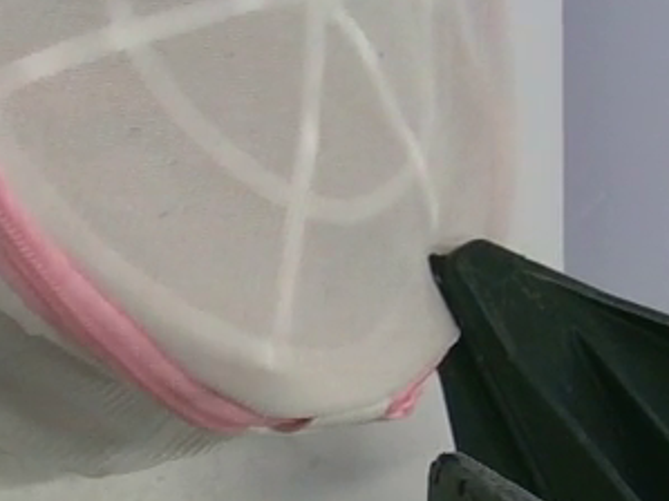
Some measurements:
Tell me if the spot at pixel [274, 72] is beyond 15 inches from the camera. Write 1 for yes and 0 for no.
0

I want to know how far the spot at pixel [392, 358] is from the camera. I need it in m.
about 0.208 metres

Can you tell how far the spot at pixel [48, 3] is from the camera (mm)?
about 165 millimetres

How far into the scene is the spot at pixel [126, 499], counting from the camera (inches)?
about 12.0 inches

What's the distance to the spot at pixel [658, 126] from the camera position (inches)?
about 29.0 inches

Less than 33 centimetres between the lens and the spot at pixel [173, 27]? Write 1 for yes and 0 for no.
1

